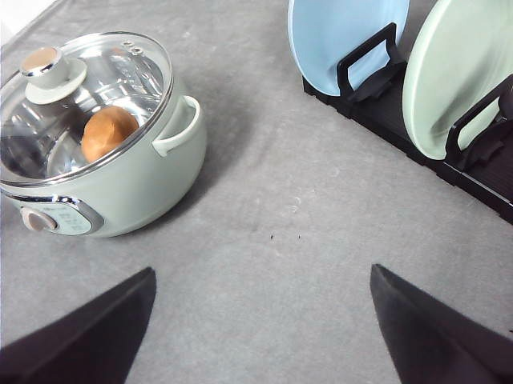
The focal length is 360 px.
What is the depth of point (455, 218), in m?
0.40
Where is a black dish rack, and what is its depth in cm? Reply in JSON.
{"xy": [479, 170], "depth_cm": 42.3}
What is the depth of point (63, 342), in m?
0.08
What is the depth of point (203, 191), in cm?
48.4
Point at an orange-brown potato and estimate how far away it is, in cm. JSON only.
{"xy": [111, 124], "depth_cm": 43.9}
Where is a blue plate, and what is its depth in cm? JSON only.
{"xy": [326, 28], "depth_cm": 47.3}
